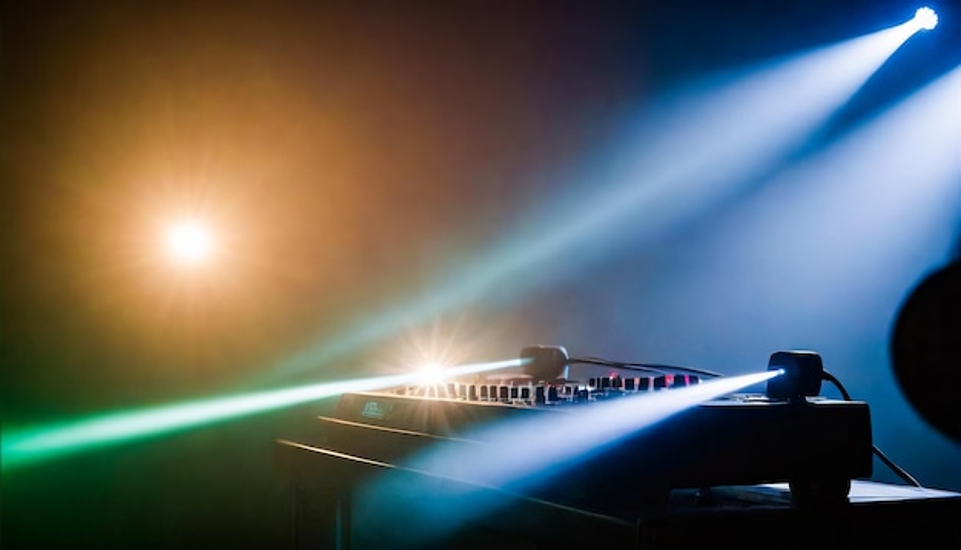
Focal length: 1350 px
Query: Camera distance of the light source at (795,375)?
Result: 1.18 meters
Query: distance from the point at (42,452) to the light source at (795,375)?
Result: 0.85 meters
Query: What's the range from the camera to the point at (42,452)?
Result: 1.52 meters
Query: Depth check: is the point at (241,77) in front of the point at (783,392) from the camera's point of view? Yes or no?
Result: No
